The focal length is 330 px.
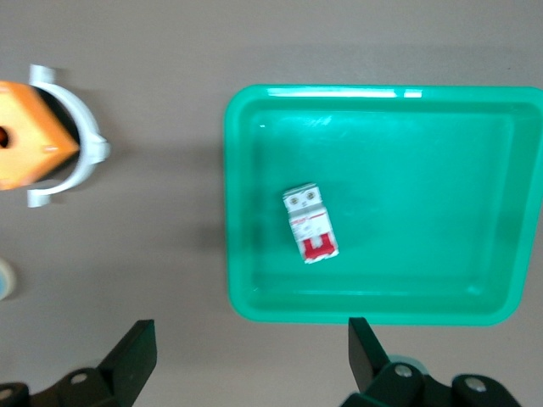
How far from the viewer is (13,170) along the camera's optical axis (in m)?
0.310

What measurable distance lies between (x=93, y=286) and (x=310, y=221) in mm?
292

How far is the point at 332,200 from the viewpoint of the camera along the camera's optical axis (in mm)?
375

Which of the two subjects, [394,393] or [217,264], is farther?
[217,264]

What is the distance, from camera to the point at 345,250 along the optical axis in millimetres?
389

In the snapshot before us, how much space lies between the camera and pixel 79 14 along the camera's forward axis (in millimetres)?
335

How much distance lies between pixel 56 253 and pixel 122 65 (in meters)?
0.240

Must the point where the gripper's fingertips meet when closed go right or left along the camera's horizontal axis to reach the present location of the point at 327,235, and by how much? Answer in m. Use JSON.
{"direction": "right", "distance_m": 0.062}

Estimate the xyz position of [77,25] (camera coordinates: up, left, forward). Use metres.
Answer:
(0.187, 0.203, 0.338)

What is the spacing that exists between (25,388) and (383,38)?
0.377m

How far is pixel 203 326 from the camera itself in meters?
0.420

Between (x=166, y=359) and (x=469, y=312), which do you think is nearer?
(x=469, y=312)

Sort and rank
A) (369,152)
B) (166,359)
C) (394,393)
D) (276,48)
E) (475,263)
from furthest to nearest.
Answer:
(166,359)
(475,263)
(369,152)
(276,48)
(394,393)

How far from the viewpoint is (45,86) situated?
1.100 ft

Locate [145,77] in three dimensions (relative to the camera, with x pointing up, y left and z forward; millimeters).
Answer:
(136, 137, 349)

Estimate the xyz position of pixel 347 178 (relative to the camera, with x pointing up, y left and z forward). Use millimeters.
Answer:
(30, -83, 369)

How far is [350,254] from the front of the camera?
15.36 inches

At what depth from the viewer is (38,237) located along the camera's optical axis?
0.396 meters

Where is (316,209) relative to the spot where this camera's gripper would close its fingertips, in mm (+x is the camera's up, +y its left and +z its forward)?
(55, -52, 150)

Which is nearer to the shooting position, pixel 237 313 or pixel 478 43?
pixel 478 43

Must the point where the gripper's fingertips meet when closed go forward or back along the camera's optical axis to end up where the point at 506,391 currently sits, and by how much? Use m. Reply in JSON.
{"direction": "back", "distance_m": 0.071}

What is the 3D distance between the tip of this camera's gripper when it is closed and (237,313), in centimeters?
26.4

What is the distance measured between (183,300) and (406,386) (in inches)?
14.04

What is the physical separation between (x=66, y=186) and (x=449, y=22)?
0.440 metres

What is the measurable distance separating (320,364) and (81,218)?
351 millimetres

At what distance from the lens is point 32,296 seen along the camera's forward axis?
41.6 cm

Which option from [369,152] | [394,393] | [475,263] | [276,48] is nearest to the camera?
[394,393]
